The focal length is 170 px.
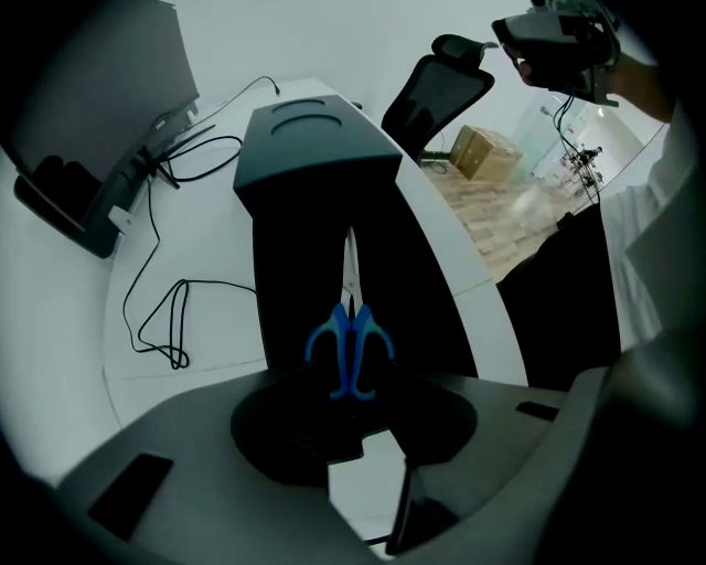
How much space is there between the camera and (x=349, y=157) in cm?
12.4

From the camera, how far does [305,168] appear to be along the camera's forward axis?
11.9 cm

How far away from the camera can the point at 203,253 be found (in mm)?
166

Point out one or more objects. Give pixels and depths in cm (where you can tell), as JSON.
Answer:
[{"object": "long black box", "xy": [290, 290]}, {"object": "cardboard box", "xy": [485, 149], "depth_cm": 99.1}, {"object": "office chair", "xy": [436, 95]}]

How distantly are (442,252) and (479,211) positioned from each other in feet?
5.037

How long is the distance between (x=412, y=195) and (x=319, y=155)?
0.422ft

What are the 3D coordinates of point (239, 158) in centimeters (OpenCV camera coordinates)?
(-11.3, -12.5, 12.8)

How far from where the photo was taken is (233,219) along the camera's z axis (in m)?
0.183

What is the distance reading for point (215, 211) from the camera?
0.616 ft

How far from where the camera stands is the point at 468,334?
0.142 m

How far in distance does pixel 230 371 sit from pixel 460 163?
2.119 metres

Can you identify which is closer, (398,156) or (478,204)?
(398,156)

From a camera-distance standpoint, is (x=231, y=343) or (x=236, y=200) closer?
(x=231, y=343)

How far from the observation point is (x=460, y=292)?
0.156 meters

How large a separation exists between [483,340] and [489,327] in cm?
1.7

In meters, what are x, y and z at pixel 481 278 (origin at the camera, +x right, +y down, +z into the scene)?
(0.149, -0.003, 0.163)

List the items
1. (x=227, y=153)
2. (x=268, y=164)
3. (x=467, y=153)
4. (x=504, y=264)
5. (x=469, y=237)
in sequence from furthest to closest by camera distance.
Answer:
(x=467, y=153), (x=504, y=264), (x=227, y=153), (x=469, y=237), (x=268, y=164)

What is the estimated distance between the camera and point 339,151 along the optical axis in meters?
0.127
